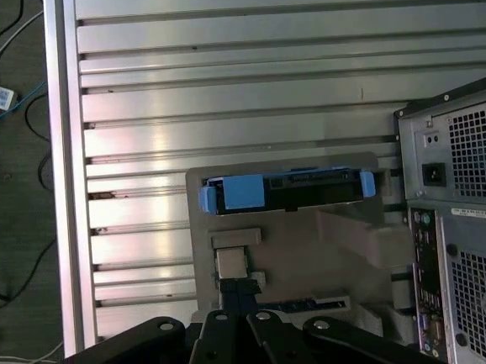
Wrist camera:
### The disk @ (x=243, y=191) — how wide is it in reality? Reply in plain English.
Best guess: 25 millimetres.

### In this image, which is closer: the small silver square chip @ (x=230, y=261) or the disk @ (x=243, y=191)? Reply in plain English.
The disk.

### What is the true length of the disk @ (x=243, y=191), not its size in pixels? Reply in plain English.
My estimate is 114 millimetres.

